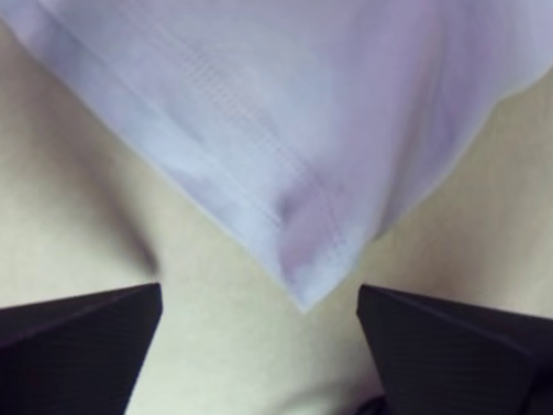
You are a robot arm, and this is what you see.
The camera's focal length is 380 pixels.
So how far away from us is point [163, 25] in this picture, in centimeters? Approximately 9.2 cm
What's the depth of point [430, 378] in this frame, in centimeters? Approximately 7.3 cm
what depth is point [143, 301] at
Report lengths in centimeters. Approximately 9.4 cm
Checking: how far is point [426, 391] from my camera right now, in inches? Approximately 2.9 in
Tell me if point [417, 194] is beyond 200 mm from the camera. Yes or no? No
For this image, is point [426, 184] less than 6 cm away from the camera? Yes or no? No
